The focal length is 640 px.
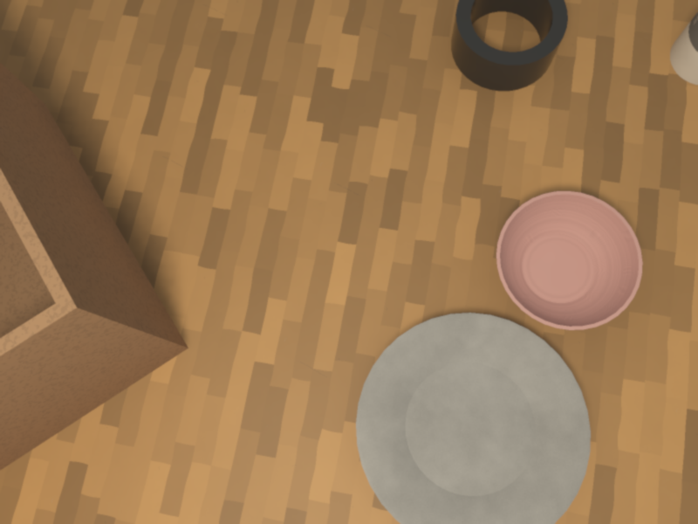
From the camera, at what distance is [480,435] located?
1.811ft

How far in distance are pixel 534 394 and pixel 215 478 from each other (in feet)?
0.945

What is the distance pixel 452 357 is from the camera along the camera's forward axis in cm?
56.7

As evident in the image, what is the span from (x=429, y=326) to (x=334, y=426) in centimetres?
12.2

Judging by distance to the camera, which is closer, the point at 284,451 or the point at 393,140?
the point at 284,451

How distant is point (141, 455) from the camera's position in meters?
0.567

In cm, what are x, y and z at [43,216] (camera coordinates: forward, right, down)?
(42.1, -20.2, -3.0)

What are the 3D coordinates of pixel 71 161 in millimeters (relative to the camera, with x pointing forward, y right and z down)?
(610, -264, -96)

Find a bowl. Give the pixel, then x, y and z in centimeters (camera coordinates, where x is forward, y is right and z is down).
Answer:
[569, 260], at (58.4, 20.1, -0.1)

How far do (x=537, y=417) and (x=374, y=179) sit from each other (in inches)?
10.34

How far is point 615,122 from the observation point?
618 millimetres

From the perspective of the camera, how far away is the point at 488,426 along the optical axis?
553mm

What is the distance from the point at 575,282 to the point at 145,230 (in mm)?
407

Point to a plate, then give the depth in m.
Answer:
(473, 425), 0.554 m

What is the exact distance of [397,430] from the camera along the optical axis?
1.817 feet

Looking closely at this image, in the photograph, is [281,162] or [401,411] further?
[281,162]

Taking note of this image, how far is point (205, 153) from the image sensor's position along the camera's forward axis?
2.079 feet

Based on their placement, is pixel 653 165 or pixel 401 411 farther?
pixel 653 165

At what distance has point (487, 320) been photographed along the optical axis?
56.3 cm
